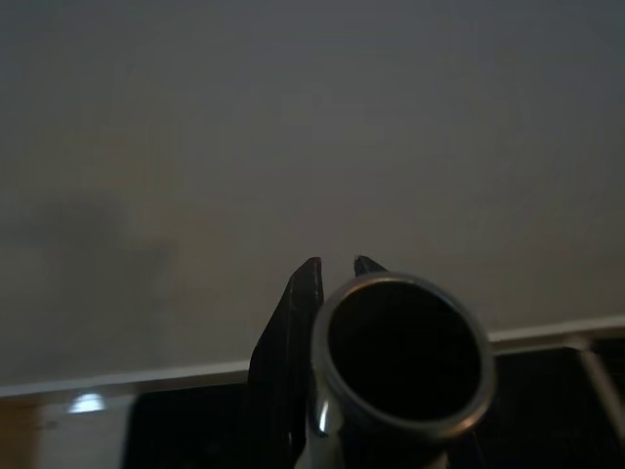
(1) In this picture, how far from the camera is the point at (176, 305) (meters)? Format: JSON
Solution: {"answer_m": 0.372}
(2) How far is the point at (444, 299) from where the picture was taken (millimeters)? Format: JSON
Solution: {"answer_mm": 63}
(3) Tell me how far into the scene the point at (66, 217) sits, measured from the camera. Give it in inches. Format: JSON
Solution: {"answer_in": 10.5}
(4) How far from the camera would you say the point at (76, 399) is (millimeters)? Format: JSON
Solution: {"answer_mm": 595}
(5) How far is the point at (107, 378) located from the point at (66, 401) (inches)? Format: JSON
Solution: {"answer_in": 5.2}
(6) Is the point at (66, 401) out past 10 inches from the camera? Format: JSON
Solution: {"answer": true}
